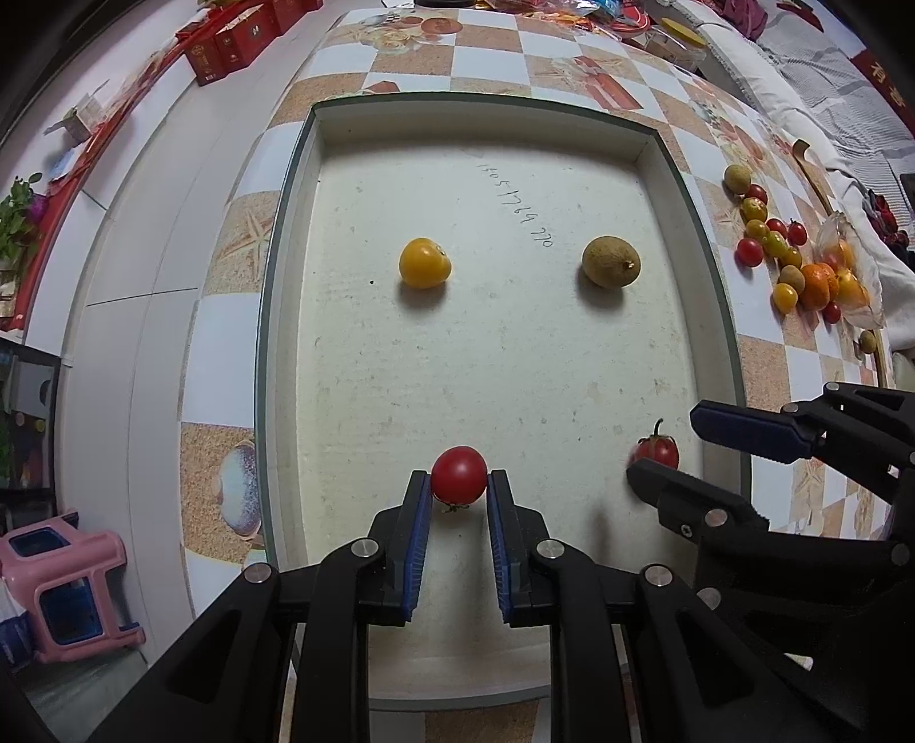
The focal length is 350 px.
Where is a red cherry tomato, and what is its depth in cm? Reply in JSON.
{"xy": [458, 473], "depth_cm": 11.7}
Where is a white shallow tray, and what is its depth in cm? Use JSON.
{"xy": [522, 362], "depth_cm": 15.6}
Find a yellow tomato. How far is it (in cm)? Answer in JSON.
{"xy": [424, 262], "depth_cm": 13.9}
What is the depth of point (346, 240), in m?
0.16
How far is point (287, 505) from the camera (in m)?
0.13
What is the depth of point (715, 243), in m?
0.19
